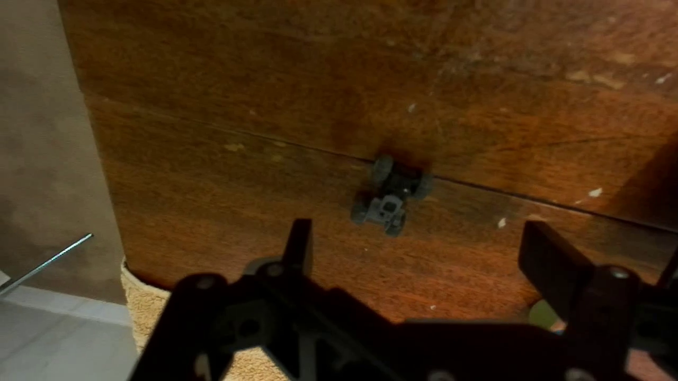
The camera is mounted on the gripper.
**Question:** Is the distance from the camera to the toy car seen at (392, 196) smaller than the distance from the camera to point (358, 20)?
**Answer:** no

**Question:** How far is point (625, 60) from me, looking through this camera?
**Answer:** approx. 13.5cm

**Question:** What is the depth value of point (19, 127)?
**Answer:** approx. 119.7cm

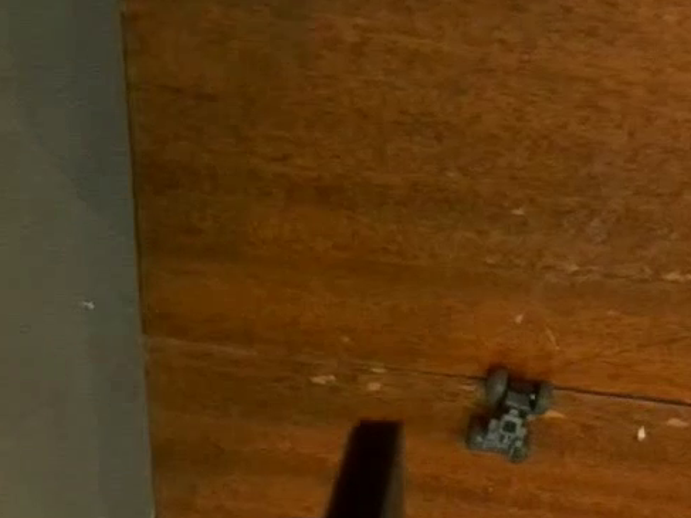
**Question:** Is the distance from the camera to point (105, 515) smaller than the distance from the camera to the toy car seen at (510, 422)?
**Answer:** no

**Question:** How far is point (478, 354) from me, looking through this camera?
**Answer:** approx. 40.5cm

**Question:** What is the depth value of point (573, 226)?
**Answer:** approx. 37.5cm

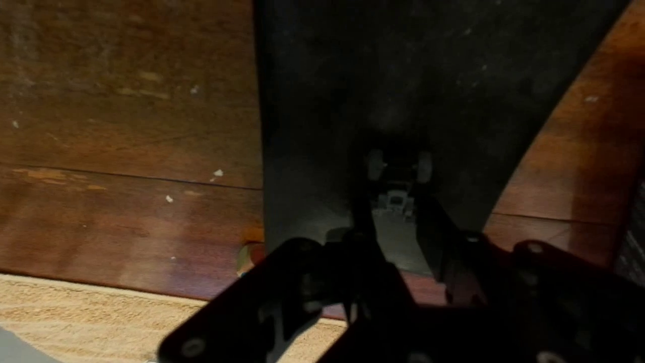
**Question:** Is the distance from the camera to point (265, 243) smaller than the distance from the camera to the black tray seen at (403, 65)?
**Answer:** no

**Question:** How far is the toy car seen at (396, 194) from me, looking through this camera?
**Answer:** approx. 15.3cm

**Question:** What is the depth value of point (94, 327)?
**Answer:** approx. 35.5cm

